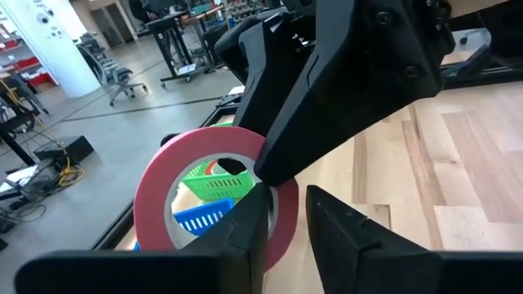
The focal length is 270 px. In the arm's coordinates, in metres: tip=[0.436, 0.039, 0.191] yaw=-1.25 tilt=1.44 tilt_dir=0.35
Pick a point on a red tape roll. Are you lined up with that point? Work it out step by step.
Red tape roll: pixel (206, 144)
Spot straight below the gripper: (288, 196)
Gap right in the image ≈ -0.022 m
Gap up in the image ≈ -0.006 m, ignoring height (the point only appears above the landing spot because of the viewpoint)
Image right, in the arm's axes = (cos(yaw), sin(yaw)) = (cos(-1.25), sin(-1.25)) = (0.315, -0.949)
Image up, in the arm's axes = (-sin(yaw), cos(yaw)) = (0.949, 0.315)
Move = gap right · image right + gap up · image up = -0.022 · (0.315, -0.949) + (-0.006) · (0.949, 0.315) = (-0.013, 0.019) m
Goal = tip + move = (0.436, 0.039) + (-0.013, 0.019) = (0.423, 0.058) m
Distance to move = √((-0.013)² + 0.019²) = 0.023 m
Lined up (within 0.02 m)? 0.023 ≥ 0.02, so no
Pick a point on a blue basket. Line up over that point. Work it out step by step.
Blue basket: pixel (197, 219)
Spot straight below the gripper: (288, 196)
Gap right in the image ≈ -0.122 m
Gap up in the image ≈ 0.150 m, ignoring height (the point only appears below the landing spot because of the viewpoint)
Image right, in the arm's axes = (cos(yaw), sin(yaw)) = (cos(-1.25), sin(-1.25)) = (0.315, -0.949)
Image up, in the arm's axes = (-sin(yaw), cos(yaw)) = (0.949, 0.315)
Move = gap right · image right + gap up · image up = -0.122 · (0.315, -0.949) + 0.150 · (0.949, 0.315) = (0.104, 0.163) m
Goal = tip + move = (0.436, 0.039) + (0.104, 0.163) = (0.540, 0.202) m
Distance to move = √(0.104² + 0.163²) = 0.193 m
Lined up already (within 0.02 m)? 0.193 ≥ 0.02, so no
